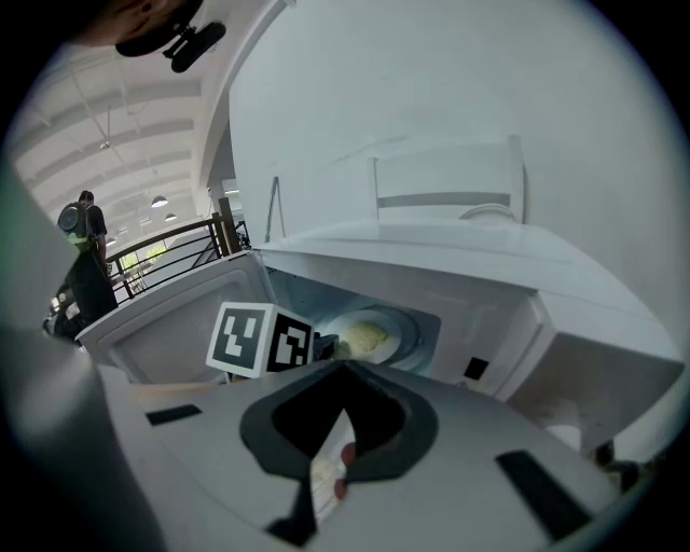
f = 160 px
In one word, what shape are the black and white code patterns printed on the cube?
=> Square
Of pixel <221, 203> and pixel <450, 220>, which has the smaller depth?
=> It looks like pixel <450, 220> is nearer.
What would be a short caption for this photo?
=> Food inside an open microwave
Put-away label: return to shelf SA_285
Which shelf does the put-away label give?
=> SA_285
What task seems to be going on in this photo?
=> A dish of food is being put into or taken out of a microwave.
